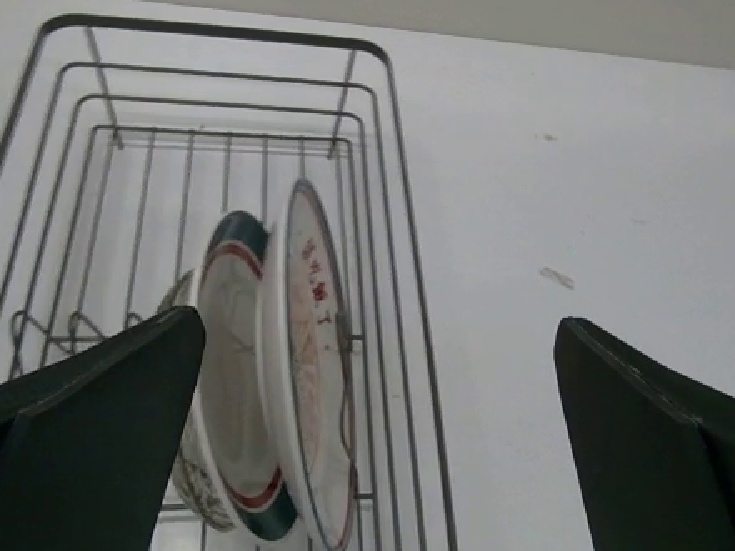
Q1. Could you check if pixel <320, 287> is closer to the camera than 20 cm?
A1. nope

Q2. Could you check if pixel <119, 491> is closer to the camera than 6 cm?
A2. nope

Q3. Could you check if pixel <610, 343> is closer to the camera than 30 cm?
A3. yep

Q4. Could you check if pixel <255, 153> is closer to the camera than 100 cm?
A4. yep

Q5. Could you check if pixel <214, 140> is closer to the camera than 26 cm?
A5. nope

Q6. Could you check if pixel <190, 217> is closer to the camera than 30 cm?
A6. nope

